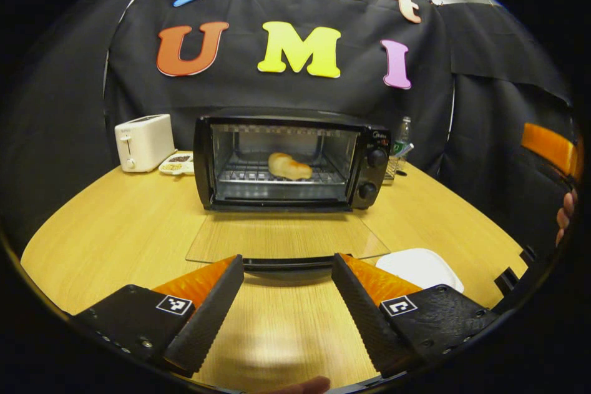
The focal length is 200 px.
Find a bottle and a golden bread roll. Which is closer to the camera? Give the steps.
Bottle: at (402, 135), depth: about 60.3 cm
Golden bread roll: at (290, 167), depth: about 34.9 cm
Comparison: 34.9 < 60.3
Closer to the camera: golden bread roll
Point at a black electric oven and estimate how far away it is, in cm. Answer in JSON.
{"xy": [369, 162], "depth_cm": 31.2}
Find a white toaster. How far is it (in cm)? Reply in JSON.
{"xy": [143, 142], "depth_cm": 41.8}
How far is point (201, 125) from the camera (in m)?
0.267
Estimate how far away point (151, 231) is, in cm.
25.4
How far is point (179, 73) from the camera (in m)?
0.605
